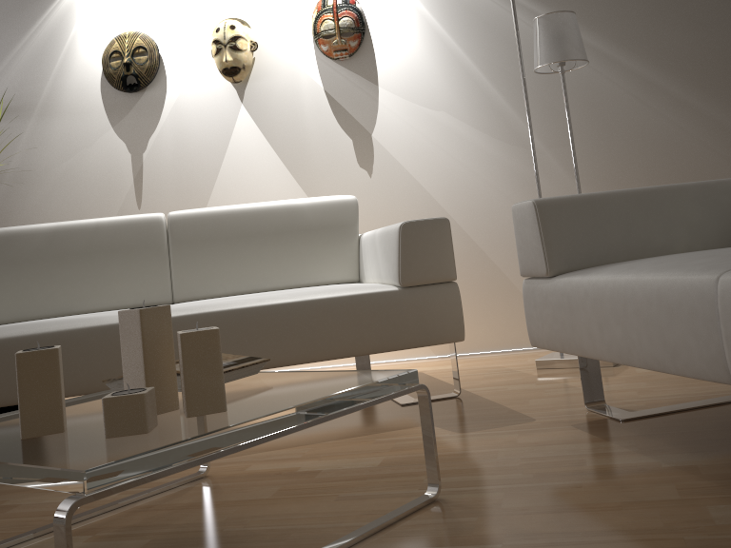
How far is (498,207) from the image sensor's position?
3722mm

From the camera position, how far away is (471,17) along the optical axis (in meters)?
3.71

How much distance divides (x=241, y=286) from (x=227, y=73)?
1.32 metres

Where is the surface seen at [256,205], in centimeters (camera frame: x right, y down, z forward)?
(-42, -26, 318)

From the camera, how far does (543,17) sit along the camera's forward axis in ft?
9.89

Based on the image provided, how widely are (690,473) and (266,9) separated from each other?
9.99ft

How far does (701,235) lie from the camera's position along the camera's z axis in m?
2.19

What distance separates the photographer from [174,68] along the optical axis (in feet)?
13.3

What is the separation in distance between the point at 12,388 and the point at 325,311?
0.89m

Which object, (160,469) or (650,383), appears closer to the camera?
(160,469)

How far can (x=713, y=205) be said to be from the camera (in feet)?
7.24

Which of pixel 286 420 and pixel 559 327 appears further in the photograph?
pixel 559 327

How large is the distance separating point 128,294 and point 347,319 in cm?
92

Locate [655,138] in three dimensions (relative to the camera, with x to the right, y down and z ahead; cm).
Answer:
(126, -59, 355)

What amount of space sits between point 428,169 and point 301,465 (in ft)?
6.55

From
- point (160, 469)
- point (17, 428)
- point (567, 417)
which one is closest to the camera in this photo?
point (160, 469)

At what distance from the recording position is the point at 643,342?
66.0 inches

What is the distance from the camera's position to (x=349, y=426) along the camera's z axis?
8.16 ft

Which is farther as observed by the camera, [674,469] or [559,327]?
[559,327]

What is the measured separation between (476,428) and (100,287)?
1477 millimetres

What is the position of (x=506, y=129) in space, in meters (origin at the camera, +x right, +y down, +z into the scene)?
(0.64, -0.65, 3.70)

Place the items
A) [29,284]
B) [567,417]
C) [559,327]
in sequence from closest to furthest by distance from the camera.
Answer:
[559,327] < [567,417] < [29,284]

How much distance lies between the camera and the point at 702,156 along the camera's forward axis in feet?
11.5
